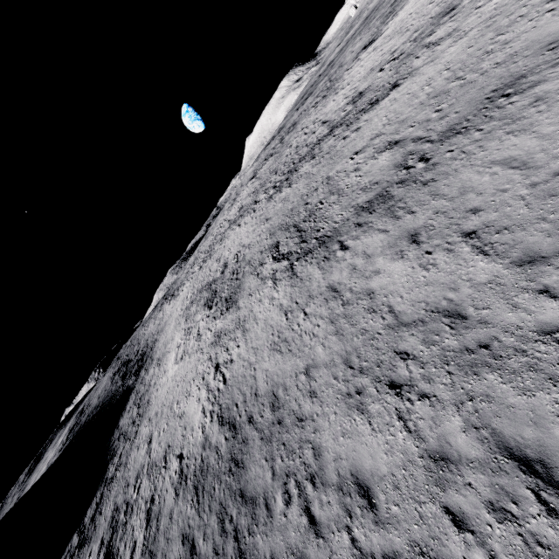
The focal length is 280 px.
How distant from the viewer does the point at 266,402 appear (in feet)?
43.8

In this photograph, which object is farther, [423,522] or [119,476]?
[119,476]

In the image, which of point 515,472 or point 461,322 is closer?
point 515,472

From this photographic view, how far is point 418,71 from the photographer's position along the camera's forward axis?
19.2m

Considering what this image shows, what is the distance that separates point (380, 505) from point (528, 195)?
1019 centimetres

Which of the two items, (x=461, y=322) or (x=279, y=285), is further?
(x=279, y=285)

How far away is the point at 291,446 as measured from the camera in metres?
10.8

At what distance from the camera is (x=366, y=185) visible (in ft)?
55.7

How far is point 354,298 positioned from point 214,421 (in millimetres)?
10820

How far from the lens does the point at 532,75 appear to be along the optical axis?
440 inches

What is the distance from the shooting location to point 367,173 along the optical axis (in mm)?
17688

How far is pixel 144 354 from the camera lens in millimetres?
54781

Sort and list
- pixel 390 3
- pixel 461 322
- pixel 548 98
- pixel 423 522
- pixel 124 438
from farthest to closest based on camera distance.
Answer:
pixel 390 3 > pixel 124 438 > pixel 548 98 > pixel 461 322 > pixel 423 522

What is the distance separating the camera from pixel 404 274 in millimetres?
11000

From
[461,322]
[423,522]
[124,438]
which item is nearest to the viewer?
[423,522]

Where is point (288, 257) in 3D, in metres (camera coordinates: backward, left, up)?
(-20.41, -0.67, 1.63)

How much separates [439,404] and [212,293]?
94.1 feet

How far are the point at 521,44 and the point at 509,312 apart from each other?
1336 centimetres

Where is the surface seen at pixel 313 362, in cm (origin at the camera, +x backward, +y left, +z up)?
(-1234, -149, -368)

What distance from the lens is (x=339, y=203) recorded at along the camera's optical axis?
18.5 m

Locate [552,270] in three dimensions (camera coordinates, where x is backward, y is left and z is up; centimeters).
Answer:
(-730, -713, 24)

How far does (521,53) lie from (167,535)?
91.1 feet

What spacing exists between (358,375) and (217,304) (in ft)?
68.6
